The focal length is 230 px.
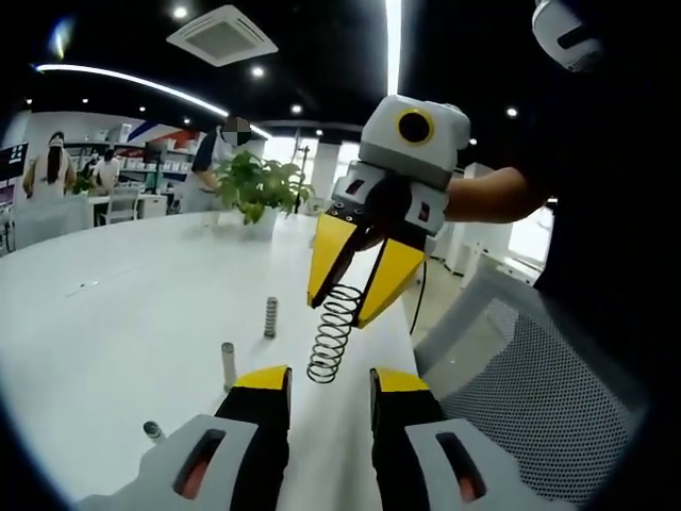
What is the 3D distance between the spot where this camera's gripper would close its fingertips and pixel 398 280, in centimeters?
6.5

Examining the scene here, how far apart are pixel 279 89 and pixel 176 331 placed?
433.1 cm

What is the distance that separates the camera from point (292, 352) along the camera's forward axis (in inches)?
10.30

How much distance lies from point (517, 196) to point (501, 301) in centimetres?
18.0

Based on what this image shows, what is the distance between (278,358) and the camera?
246 mm

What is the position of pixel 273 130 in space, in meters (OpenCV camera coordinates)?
(-1.518, -3.325, 4.719)

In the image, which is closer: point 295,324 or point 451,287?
point 295,324

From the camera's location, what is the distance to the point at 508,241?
3.426 m

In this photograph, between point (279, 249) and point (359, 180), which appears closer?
point (359, 180)

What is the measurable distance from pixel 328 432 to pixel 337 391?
56 millimetres

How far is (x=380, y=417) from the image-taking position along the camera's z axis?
2.57 inches

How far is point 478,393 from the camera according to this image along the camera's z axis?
18.5cm

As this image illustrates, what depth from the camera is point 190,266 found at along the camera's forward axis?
44.1cm

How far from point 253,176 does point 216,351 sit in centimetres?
67.3

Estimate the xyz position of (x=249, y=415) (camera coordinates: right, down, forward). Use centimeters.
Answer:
(-3.1, 5.4, 6.3)

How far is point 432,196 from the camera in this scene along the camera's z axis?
0.164 metres

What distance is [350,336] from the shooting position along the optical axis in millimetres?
321

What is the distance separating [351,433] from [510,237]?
4752 mm

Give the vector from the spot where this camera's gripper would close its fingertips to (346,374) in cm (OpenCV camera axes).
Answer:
(0.9, 6.9, 12.6)

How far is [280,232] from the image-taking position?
1.007m

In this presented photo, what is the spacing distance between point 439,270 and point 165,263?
4.808 m

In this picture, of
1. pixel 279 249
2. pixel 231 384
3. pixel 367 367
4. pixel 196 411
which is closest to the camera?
pixel 196 411

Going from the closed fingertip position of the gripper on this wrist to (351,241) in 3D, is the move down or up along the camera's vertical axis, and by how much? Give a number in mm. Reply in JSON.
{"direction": "up", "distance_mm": 75}

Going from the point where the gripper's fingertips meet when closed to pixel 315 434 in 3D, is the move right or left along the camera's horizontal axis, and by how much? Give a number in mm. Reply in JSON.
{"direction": "left", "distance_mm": 21}

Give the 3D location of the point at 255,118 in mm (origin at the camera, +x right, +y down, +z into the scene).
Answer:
(-1820, -3349, 4145)

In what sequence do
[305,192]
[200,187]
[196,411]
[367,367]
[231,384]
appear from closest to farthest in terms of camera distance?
[196,411], [231,384], [367,367], [305,192], [200,187]
